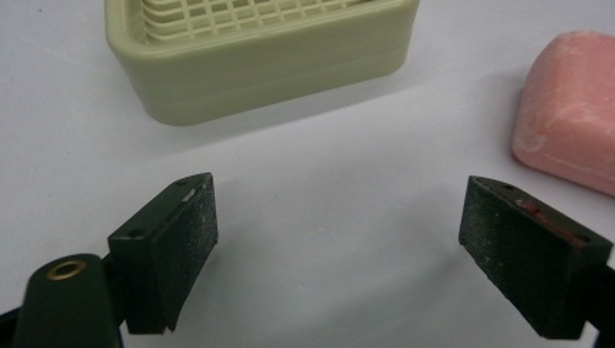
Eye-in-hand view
Please verify whether the lens is less than 5.2 cm from the pink soap at column 569, row 109. Reply YES or NO.
Answer: NO.
Less than 6 cm from the camera: is that where the soap dish at column 254, row 58 is? Reply YES or NO.
Answer: NO.
the spot at pixel column 318, row 302 further from lens than the spot at pixel column 522, row 77
Reply YES or NO.
Answer: NO.
Tell me how far it is between the pink soap at column 569, row 109 and the soap dish at column 254, row 58. Answer in centimeters.
Answer: 10.7
Is the camera more than 4 cm away from the spot at pixel column 10, row 247? Reply YES or NO.
Answer: YES.
